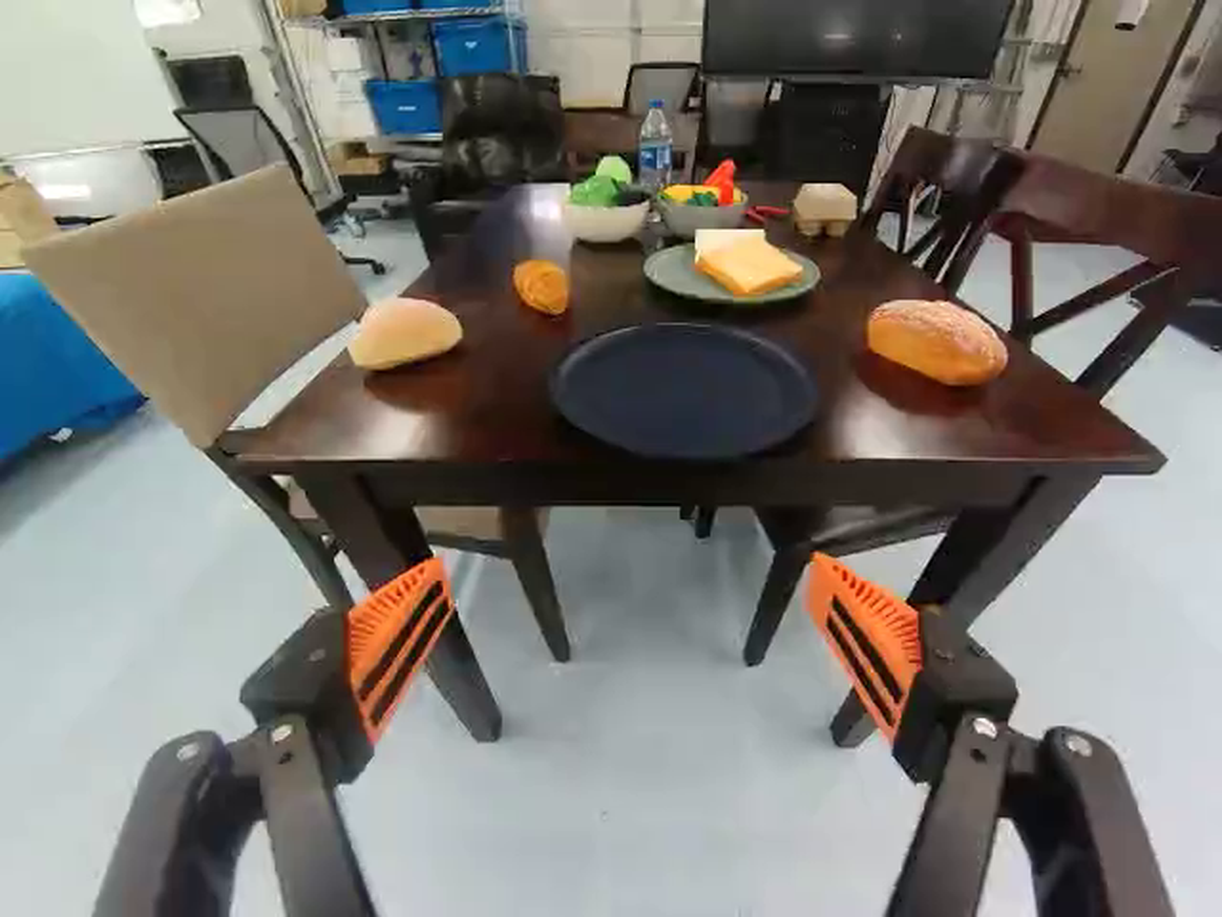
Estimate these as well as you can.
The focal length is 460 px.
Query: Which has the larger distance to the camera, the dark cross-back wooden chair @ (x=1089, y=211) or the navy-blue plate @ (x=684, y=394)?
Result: the dark cross-back wooden chair
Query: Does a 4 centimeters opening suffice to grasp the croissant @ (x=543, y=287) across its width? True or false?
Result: false
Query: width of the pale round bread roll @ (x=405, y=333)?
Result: roughly 6.9 centimeters
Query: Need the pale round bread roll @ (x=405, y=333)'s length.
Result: roughly 11.1 centimeters
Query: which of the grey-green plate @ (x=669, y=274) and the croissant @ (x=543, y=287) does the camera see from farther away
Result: the grey-green plate
